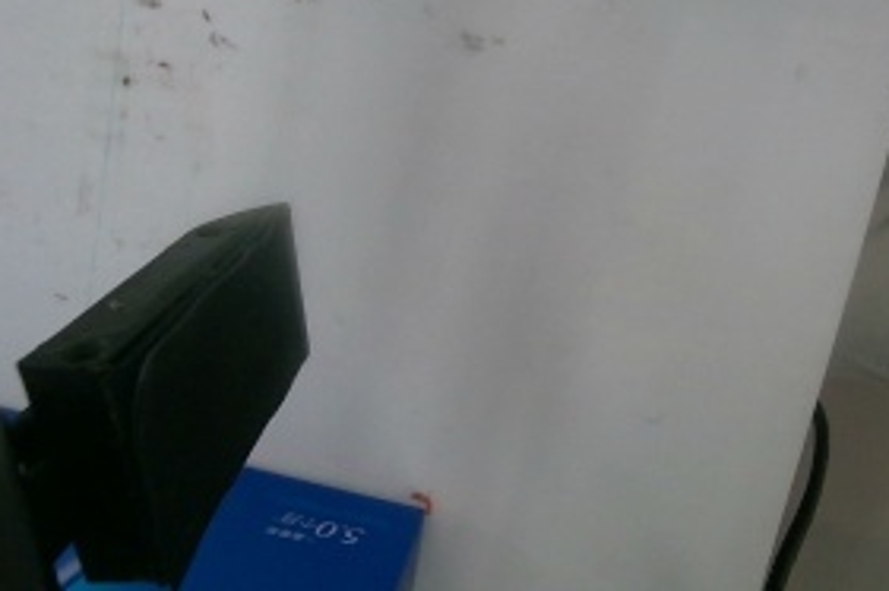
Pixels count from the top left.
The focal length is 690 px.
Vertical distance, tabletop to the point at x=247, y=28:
0.0 centimetres.
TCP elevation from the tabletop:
15.2 centimetres.
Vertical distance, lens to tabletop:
26.4 centimetres.
